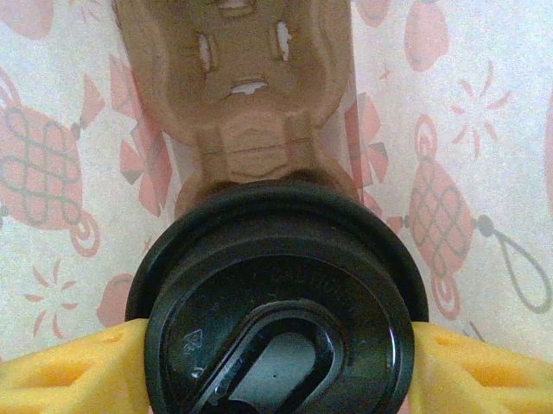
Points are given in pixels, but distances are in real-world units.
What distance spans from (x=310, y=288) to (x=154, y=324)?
0.037m

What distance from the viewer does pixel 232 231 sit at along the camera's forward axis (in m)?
0.081

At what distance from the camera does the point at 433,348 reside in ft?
0.247

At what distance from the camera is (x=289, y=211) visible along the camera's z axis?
8.7 centimetres

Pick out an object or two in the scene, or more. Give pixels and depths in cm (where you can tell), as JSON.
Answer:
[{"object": "brown moulded-pulp cup carrier", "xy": [251, 112]}, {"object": "printed paper bag", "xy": [484, 129]}, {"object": "takeout coffee", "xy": [276, 328], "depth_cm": 7.7}]

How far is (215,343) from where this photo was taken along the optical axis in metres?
0.080

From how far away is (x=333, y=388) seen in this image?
0.081 metres

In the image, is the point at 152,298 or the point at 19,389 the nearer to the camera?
the point at 19,389

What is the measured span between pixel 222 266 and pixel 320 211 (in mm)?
29

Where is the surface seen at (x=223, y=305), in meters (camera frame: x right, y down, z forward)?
(-0.012, 0.022, 0.078)

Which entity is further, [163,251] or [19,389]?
[163,251]

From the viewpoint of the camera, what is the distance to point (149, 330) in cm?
7.8

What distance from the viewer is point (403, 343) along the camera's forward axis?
0.260 ft

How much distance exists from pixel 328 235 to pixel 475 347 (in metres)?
0.041

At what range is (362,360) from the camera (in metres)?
0.080

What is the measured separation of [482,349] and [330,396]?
36 millimetres

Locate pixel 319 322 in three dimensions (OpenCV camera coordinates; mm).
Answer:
(10, 25, 76)
